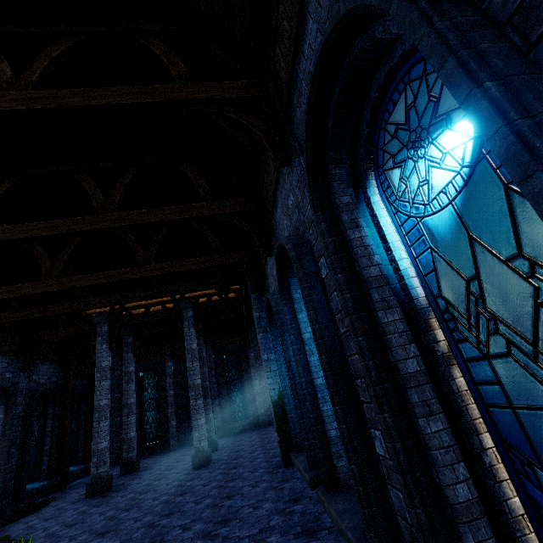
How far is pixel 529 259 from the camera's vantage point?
4.99 ft

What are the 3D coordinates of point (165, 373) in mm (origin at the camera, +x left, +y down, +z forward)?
(7702, 7455, 19797)

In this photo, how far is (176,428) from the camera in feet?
60.6

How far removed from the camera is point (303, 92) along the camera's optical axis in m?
3.34

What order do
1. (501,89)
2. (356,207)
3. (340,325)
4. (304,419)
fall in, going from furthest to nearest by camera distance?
(304,419) > (340,325) > (356,207) > (501,89)

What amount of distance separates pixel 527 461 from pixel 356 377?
1.43m

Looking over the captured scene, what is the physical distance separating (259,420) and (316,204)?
19.7 metres

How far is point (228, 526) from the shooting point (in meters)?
5.41

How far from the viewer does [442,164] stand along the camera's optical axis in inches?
78.0

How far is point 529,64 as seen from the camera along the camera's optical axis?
1.02 m

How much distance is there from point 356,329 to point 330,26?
2302mm

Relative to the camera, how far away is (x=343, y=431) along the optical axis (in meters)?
3.15

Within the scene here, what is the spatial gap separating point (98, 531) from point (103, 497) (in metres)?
4.09

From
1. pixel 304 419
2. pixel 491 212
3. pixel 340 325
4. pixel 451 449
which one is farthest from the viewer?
pixel 304 419

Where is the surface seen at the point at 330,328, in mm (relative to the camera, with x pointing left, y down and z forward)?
(-784, 762, 3611)

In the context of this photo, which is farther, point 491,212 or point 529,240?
point 491,212

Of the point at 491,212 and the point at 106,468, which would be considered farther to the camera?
the point at 106,468

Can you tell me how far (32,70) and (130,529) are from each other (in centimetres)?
951

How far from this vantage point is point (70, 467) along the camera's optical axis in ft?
49.3

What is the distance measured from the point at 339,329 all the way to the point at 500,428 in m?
1.61

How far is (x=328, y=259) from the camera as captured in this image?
8.71 ft

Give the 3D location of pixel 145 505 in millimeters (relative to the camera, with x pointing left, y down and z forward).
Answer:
(3676, 6820, 7922)

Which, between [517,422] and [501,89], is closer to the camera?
[501,89]
